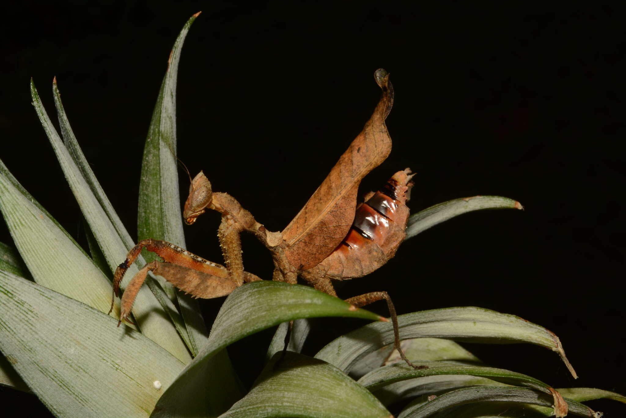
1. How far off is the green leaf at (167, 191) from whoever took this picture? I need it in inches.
4.0 in.
